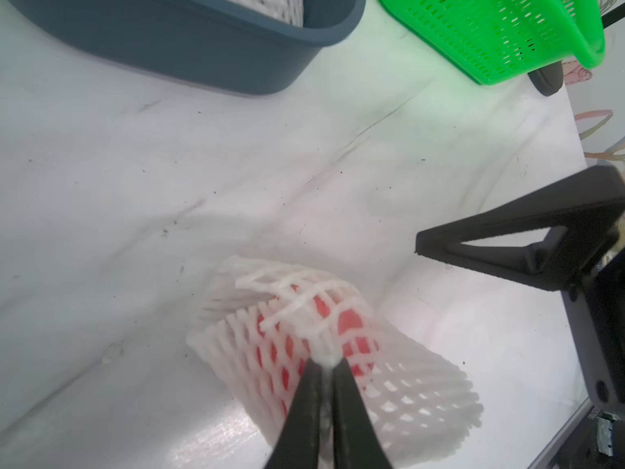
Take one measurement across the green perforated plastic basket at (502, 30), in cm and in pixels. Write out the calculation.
Real span ≈ 18.8 cm
Edges: (417, 34), (602, 34)
Apparent span = 602 − 417 = 185 px
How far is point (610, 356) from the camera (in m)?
0.112
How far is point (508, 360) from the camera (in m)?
0.257
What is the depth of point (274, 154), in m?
0.165
